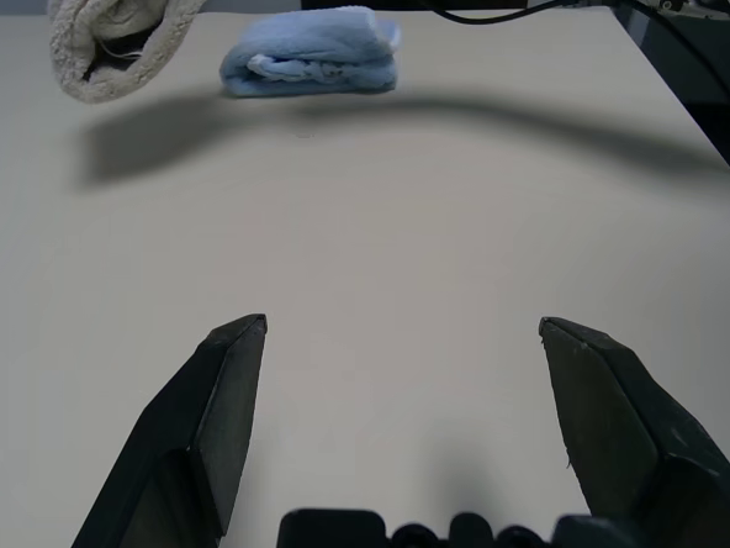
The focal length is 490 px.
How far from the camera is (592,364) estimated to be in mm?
98

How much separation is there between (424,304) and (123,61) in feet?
0.856

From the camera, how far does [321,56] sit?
1.542ft

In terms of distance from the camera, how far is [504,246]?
288mm

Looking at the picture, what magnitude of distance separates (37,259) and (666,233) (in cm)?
38.3

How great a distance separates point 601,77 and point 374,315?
396 millimetres

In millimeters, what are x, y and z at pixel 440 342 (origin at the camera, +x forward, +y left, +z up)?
(233, -36, -33)

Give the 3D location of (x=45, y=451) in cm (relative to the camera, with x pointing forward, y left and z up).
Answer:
(19.5, 13.1, -7.3)

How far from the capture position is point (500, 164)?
36.3 centimetres

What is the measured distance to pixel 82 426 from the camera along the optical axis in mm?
203

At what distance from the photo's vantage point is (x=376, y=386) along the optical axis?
215mm

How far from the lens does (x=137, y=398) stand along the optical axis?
0.213m

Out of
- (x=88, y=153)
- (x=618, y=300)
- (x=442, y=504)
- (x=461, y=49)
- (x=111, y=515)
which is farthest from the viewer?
(x=461, y=49)

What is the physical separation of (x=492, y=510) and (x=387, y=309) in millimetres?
108

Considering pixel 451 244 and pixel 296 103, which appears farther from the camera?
pixel 296 103

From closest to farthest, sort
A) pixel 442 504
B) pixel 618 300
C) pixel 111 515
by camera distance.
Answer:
1. pixel 111 515
2. pixel 442 504
3. pixel 618 300

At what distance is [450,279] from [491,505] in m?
0.123

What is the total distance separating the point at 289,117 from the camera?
44.7cm

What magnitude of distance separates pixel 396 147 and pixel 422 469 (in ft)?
0.888

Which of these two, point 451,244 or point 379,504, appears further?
point 451,244

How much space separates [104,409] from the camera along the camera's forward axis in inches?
8.24

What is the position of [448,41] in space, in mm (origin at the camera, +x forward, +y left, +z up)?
(599, -102, 286)
